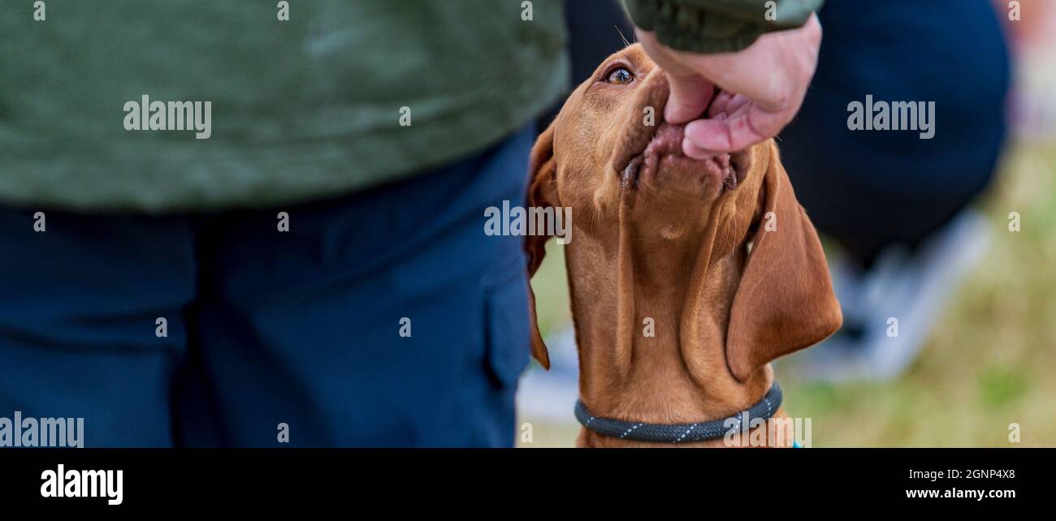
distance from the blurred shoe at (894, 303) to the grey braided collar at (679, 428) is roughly 58 cm
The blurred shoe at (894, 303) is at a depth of 176 cm.
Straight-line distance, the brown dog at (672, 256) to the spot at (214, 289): 37 cm.
